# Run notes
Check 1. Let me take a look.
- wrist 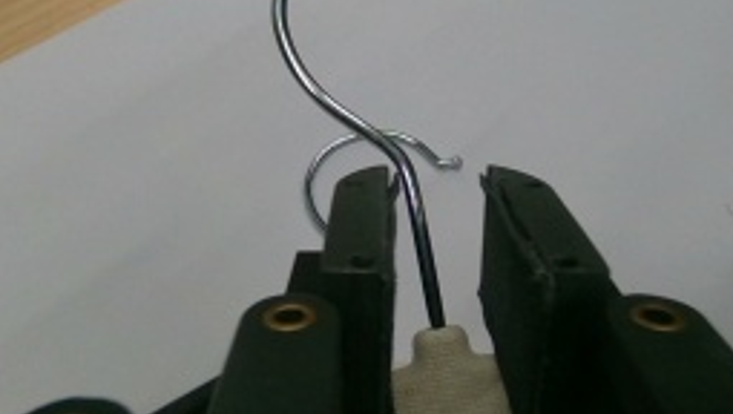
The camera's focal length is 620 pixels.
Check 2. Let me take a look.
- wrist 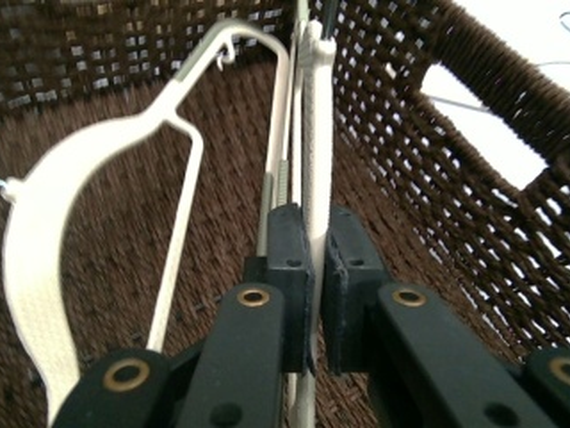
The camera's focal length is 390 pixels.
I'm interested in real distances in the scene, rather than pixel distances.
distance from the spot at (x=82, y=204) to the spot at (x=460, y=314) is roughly 0.234m
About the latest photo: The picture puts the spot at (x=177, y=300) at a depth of 0.208m.
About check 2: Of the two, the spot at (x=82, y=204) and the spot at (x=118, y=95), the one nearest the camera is the spot at (x=82, y=204).
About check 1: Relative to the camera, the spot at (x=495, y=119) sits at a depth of 0.222m.
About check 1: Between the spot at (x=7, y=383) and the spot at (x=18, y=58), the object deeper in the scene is the spot at (x=18, y=58).
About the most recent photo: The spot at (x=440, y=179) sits 0.225m from the camera.
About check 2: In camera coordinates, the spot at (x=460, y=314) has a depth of 0.227m.
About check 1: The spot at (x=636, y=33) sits 0.250m from the camera.
